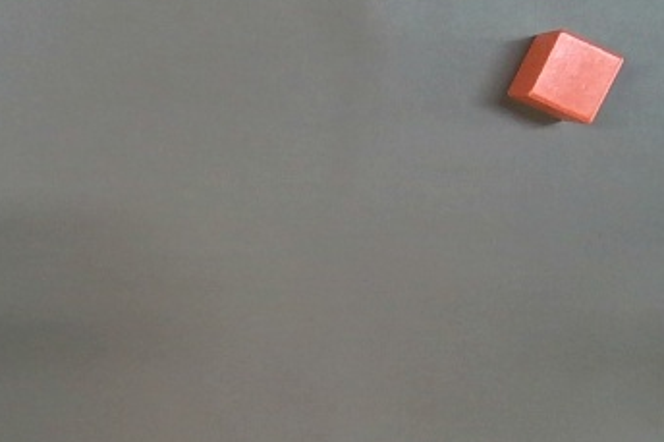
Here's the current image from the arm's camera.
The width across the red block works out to 2.3 inches.
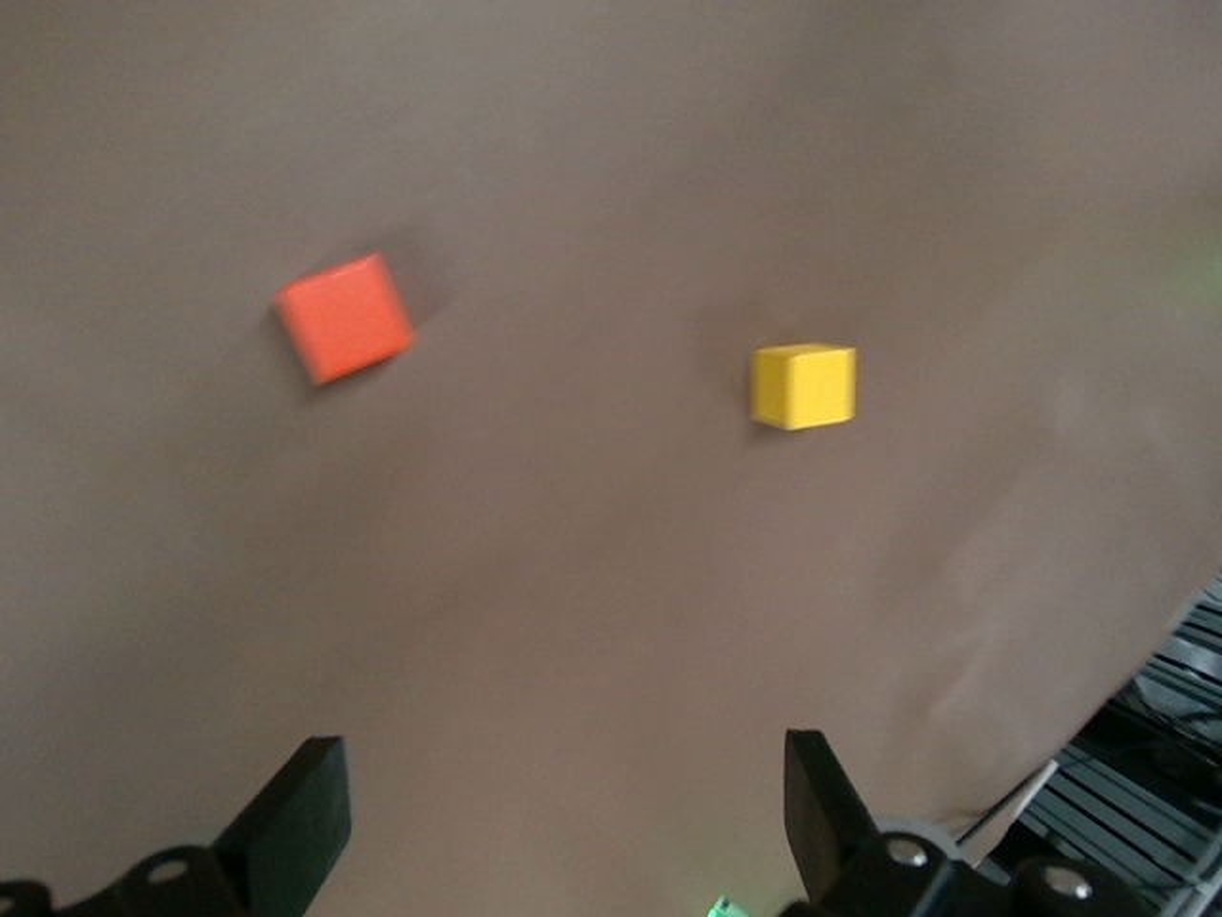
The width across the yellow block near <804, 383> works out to 2.7 inches.
